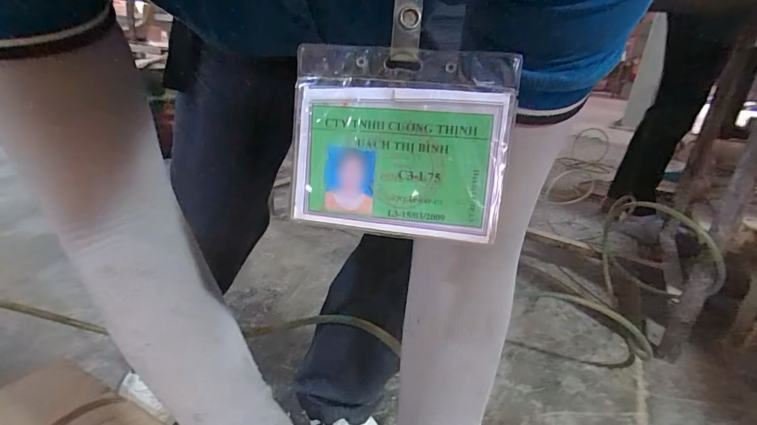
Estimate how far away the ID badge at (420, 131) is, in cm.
18.2
